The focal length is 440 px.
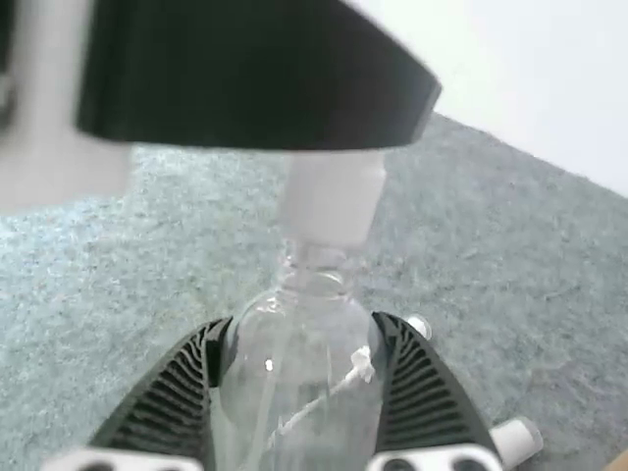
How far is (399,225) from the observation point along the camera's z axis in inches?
12.49

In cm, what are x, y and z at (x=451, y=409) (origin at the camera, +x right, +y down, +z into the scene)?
(2.5, 3.4, 8.7)

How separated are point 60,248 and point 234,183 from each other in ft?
0.408

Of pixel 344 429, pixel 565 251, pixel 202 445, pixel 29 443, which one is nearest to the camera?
pixel 202 445

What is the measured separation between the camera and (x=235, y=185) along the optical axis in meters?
0.338

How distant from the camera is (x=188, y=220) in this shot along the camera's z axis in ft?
1.016

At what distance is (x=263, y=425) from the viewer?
0.379 ft

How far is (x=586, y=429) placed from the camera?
0.218 m

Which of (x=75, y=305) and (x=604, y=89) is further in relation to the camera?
(x=604, y=89)

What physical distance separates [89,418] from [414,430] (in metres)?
0.188

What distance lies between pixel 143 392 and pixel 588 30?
0.438 metres

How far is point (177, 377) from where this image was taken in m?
0.097

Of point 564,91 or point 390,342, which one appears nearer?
point 390,342

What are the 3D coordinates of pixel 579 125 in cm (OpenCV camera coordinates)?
(23.4, -10.1, 40.4)

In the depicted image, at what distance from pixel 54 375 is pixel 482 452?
0.225 m

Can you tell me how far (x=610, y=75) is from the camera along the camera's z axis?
1.234 feet

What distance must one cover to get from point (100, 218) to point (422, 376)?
0.907 feet

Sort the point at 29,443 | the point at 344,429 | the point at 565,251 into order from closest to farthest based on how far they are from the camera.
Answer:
the point at 344,429
the point at 29,443
the point at 565,251

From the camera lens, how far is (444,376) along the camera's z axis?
0.316 feet

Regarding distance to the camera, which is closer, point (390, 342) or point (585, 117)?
point (390, 342)

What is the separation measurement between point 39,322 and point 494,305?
0.263 meters

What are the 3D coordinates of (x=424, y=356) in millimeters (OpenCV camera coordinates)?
(24, 28, 103)

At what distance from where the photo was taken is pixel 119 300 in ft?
0.855
